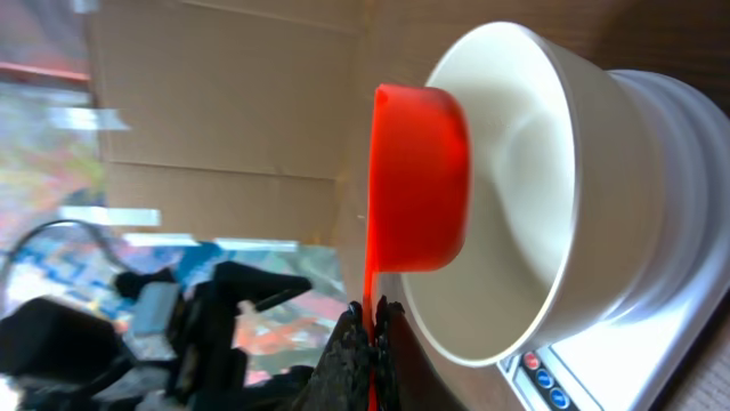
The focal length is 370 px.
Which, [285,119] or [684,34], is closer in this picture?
[684,34]

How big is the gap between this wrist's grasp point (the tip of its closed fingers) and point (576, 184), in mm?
83

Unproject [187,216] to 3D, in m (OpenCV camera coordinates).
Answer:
(-0.472, 0.035, 1.001)

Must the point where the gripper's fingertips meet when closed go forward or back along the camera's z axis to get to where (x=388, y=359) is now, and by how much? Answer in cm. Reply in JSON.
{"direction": "back", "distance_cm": 2.8}

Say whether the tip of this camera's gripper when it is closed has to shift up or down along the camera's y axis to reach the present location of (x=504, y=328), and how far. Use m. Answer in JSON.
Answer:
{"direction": "down", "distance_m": 0.034}

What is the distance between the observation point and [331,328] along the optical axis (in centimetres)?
124.9

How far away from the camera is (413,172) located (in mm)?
98

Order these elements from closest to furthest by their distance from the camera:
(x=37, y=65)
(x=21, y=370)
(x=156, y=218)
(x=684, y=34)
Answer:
(x=684, y=34) → (x=21, y=370) → (x=37, y=65) → (x=156, y=218)

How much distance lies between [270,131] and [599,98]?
34.65 inches

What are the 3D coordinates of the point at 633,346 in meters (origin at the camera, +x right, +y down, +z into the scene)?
(0.132, 0.069, 0.177)

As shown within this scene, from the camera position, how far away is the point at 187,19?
79.9 cm

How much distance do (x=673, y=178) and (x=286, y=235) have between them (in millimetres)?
1003

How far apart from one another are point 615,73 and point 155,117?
93.3 centimetres

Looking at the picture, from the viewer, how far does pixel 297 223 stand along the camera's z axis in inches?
42.15

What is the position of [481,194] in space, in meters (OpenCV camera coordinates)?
(0.086, -0.006, 0.266)

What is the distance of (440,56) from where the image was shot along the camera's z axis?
46.2 centimetres

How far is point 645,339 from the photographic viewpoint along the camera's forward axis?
0.17 meters

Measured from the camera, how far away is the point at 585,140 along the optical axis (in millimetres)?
118

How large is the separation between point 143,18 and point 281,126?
0.36 meters

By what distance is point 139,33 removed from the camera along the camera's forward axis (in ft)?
2.61

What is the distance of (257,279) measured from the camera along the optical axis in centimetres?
32.9

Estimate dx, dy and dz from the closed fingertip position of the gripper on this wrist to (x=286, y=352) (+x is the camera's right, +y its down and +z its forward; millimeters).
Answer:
(-255, 473, 1167)

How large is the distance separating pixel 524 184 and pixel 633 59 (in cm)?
9.1

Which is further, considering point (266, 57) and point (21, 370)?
point (266, 57)

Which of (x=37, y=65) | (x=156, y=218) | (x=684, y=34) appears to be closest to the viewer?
(x=684, y=34)

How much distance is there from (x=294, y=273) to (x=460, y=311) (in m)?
0.97

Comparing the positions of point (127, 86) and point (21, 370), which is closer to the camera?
point (21, 370)
